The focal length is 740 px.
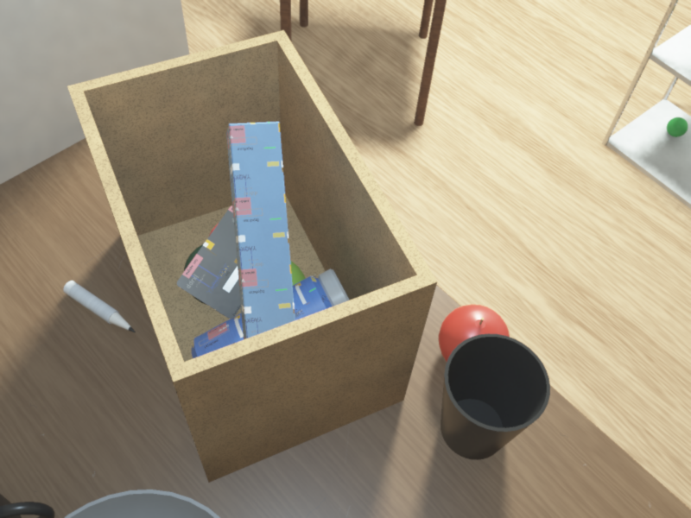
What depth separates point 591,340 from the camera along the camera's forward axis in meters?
1.771

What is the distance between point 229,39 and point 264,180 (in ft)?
6.141

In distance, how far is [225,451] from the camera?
0.632m

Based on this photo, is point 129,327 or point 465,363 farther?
point 129,327

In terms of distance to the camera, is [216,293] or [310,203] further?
[310,203]

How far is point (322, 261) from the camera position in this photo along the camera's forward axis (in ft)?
2.624

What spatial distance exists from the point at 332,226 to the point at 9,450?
0.363 meters

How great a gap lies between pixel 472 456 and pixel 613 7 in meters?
2.209

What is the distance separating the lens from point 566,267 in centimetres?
188.6

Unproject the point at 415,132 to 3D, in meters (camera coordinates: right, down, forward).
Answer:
(0.201, -0.362, 2.121)

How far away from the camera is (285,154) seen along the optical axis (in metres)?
0.797

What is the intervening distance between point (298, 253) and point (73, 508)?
335mm

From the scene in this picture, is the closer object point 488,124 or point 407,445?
point 407,445

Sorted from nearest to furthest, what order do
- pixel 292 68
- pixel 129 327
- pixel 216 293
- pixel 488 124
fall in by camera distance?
1. pixel 216 293
2. pixel 292 68
3. pixel 129 327
4. pixel 488 124

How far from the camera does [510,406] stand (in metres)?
0.695

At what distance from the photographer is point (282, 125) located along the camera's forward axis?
76.6 centimetres

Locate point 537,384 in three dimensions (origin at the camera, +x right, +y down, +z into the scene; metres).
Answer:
(0.166, 0.109, 0.641)

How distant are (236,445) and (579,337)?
1.318 metres

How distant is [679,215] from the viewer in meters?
1.997

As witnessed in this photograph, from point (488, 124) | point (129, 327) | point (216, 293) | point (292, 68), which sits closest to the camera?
point (216, 293)

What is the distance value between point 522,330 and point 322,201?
1.169m

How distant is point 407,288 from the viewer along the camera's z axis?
540mm

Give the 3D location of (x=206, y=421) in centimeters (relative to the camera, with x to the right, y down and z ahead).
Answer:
(-10.6, 12.4, 56.5)
